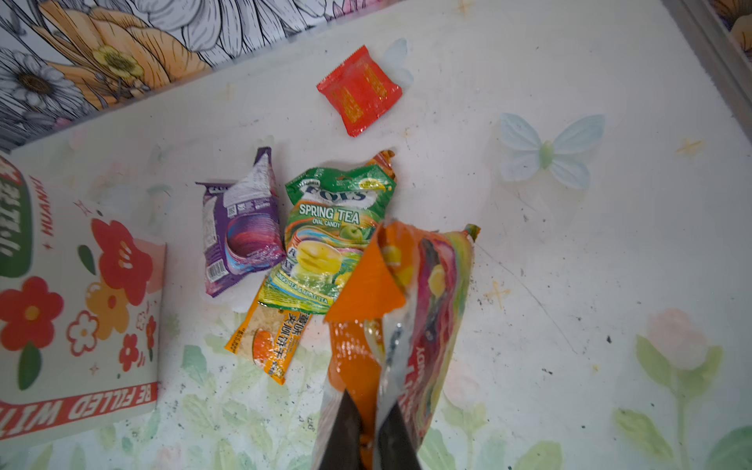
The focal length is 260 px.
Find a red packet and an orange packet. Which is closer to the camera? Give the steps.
Red packet: at (358, 89), depth ≈ 34.6 cm
Orange packet: at (264, 340), depth ≈ 29.1 cm
Compare the depths: 29.1 < 34.6
Closer to the camera: orange packet
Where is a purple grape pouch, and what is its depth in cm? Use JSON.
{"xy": [244, 248], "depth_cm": 29.7}
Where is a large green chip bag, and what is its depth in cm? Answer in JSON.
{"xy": [340, 201], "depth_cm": 28.8}
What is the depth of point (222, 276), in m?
0.314
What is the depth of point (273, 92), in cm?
41.2
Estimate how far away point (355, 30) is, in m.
0.405
